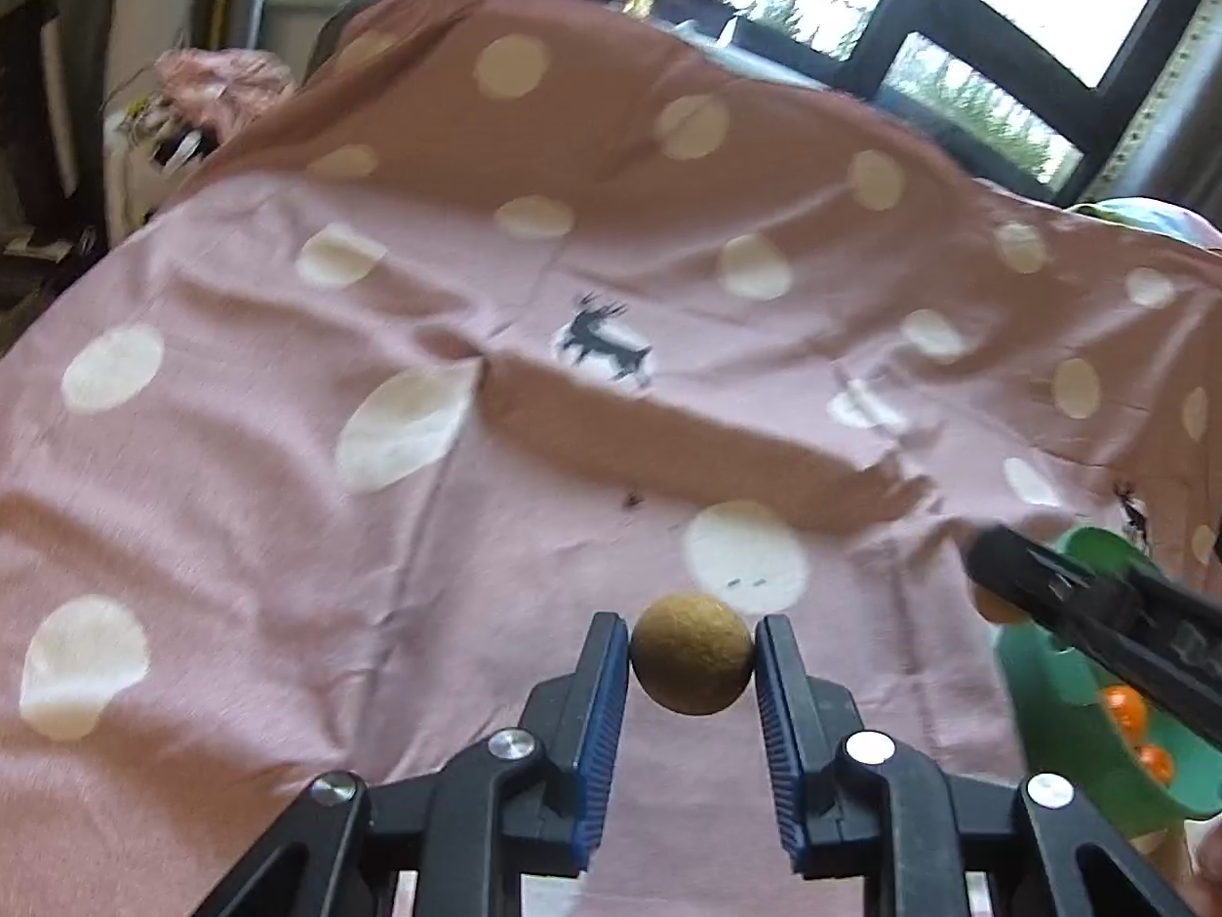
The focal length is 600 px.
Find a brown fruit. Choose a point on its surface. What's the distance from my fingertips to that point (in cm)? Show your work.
Where the fingertips would meet: pixel (697, 639), depth ≈ 13.1 cm
Brown fruit: pixel (693, 652), depth ≈ 11.6 cm
Ahead = object depth - fingertip depth = 11.6 - 13.1 = -1.5 cm
Right of the fingertips ≈ -0.1 cm
Down from the fingertips ≈ -0.1 cm
Straight-line distance = sqrt(ahead^2 + right^2 + down^2) = sqrt((-1.5)^2 + (-0.1)^2 + (-0.1)^2) = 1.5 cm
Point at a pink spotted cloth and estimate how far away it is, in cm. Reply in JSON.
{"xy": [326, 451], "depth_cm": 24.2}
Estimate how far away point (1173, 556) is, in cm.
54.3
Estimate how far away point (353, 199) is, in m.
0.397
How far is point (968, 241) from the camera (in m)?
0.592
